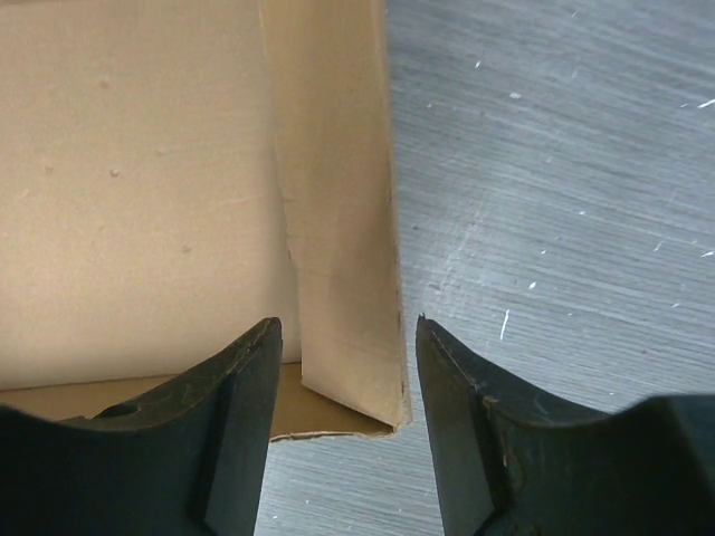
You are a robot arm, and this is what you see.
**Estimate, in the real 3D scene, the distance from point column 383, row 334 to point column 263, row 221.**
~8.5 cm

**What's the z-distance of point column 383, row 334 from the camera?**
16.5 cm.

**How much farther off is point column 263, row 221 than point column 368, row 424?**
Point column 263, row 221 sits 3.3 cm further back.

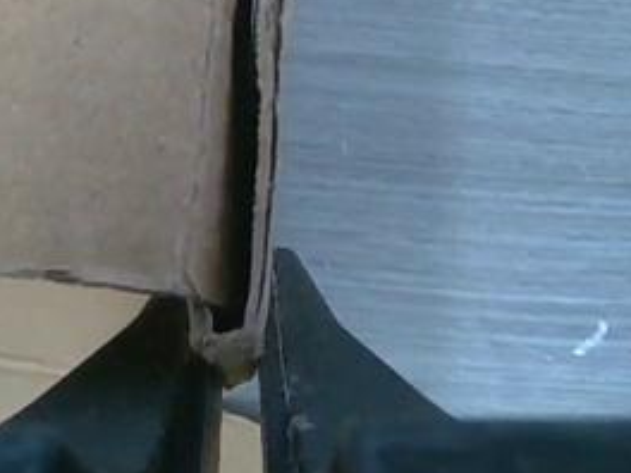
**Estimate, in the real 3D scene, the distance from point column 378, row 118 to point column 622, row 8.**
~8.0 cm

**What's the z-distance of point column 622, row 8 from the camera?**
27.8 cm.

